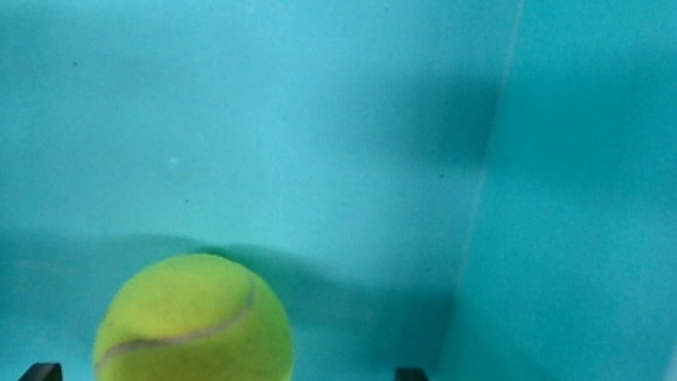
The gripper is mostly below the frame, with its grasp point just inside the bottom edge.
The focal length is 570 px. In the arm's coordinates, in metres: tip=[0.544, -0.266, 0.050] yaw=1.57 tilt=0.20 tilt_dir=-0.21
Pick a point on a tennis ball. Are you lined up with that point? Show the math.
Tennis ball: at (194, 340)
Spot straight below the gripper: (233, 376)
Gap right in the picture: about -0.012 m
Gap up in the picture: about 0.010 m
Picture right, in the arm's axes = (cos(yaw), sin(yaw)) = (cos(1.57), sin(1.57)) = (0.001, 1.000)
Picture up, in the arm's axes = (-sin(yaw), cos(yaw)) = (-1.000, 0.001)
Move = gap right * picture right + gap up * picture up = -0.012 * (0.001, 1.000) + 0.010 * (-1.000, 0.001) = (-0.010, -0.012) m
Target = tip + move = (0.544, -0.266) + (-0.010, -0.012) = (0.534, -0.278) m
Distance to move = sqrt((-0.010)^2 + (-0.012)^2) = 0.016 m
Lined up (within 0.02 m)? 0.016 < 0.02, so yes
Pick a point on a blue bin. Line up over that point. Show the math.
Blue bin: at (407, 69)
Spot straight below the gripper: (233, 376)
Gap right in the picture: about 0.055 m
Gap up in the picture: about 0.083 m
Picture right, in the arm's axes = (cos(yaw), sin(yaw)) = (cos(1.57), sin(1.57)) = (0.001, 1.000)
Picture up, in the arm's axes = (-sin(yaw), cos(yaw)) = (-1.000, 0.001)
Move = gap right * picture right + gap up * picture up = 0.055 * (0.001, 1.000) + 0.083 * (-1.000, 0.001) = (-0.083, 0.055) m
Target = tip + move = (0.544, -0.266) + (-0.083, 0.055) = (0.461, -0.211) m
Distance to move = sqrt((-0.083)^2 + 0.055^2) = 0.100 m
Already lined up (within 0.02 m)? 0.100 >= 0.02, so no
